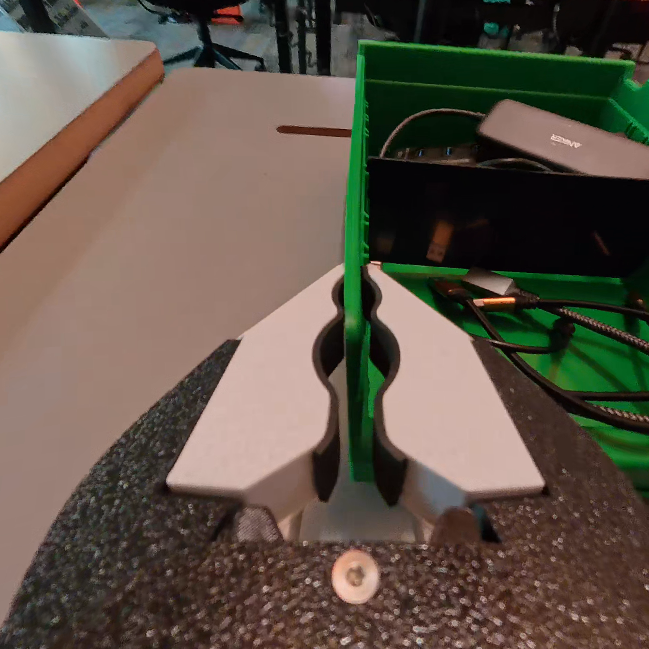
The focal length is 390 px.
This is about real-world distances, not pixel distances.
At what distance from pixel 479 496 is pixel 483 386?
0.085 ft

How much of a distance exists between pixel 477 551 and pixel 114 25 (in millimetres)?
4049

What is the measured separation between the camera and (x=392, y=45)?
0.278 meters

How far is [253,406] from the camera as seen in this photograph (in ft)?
0.267

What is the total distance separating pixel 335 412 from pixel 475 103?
1.041 ft

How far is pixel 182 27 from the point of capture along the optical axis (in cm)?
301.8

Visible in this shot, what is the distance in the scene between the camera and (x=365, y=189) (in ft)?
0.641

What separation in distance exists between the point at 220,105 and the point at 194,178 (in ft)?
0.520

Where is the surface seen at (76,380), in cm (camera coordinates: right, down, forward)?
(-12.7, 2.9, 21.7)

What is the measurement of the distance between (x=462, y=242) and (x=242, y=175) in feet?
0.686

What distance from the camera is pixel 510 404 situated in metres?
0.077

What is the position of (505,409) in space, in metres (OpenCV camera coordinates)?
(0.037, 0.017, 0.076)

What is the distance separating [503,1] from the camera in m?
1.329

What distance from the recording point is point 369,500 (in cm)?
17.5

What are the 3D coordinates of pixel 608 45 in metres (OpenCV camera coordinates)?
(1.251, -1.223, 1.555)

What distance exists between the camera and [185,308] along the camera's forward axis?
0.249 m

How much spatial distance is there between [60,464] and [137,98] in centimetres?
42.2

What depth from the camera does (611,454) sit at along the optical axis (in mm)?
128
